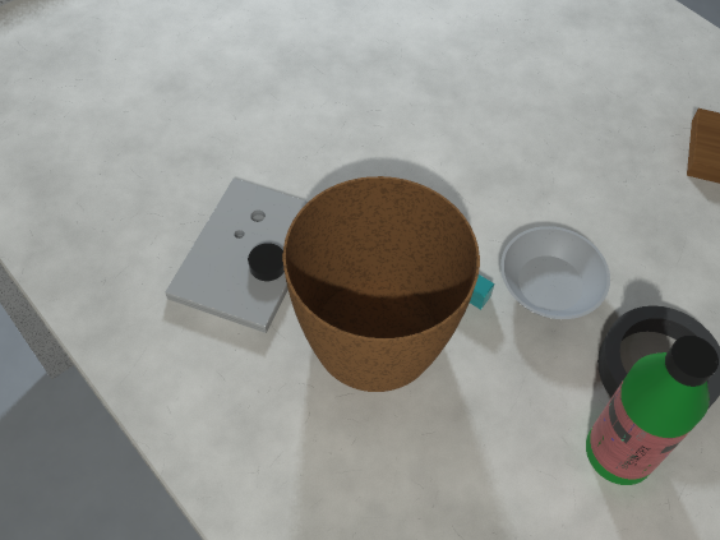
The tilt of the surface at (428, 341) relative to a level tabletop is 86 degrees.
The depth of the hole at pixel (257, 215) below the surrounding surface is 8 mm.
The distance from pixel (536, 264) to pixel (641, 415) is 222 mm.
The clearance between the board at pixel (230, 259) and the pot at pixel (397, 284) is 31 mm.
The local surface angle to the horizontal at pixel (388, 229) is 81 degrees.
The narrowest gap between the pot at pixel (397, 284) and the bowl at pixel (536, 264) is 57 mm.
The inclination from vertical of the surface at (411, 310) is 90 degrees.
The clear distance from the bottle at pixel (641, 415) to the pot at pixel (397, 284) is 122 mm.
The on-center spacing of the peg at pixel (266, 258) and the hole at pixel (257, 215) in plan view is 56 mm.
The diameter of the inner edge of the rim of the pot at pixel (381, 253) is 141 mm.
